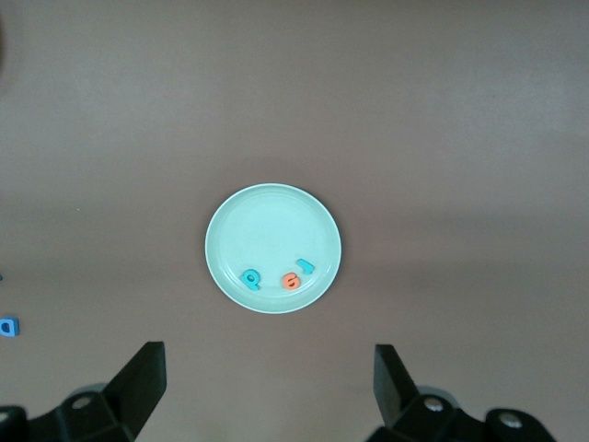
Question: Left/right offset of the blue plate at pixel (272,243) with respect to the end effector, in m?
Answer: 0.022 metres left

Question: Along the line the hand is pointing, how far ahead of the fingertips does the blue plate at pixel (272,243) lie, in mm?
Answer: 374 millimetres

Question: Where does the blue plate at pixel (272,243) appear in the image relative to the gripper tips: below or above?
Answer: above

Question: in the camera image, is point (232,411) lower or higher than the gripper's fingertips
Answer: lower

